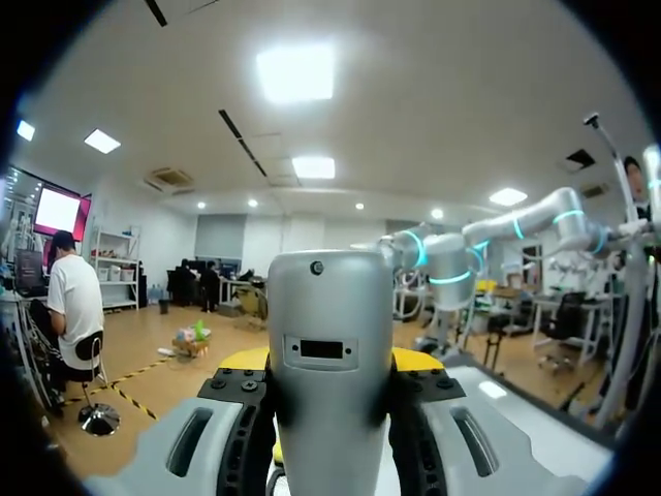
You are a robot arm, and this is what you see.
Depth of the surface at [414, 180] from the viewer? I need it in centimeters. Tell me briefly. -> Approximately 332 cm.
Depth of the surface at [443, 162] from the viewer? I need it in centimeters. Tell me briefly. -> Approximately 264 cm.
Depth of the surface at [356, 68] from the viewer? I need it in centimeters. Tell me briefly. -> Approximately 129 cm.
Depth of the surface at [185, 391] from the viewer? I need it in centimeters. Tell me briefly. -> Approximately 123 cm.
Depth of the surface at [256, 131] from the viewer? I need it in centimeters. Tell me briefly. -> Approximately 216 cm.
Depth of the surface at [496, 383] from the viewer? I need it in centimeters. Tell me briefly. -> Approximately 38 cm.
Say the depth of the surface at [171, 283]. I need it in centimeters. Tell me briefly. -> Somewhere near 424 cm.
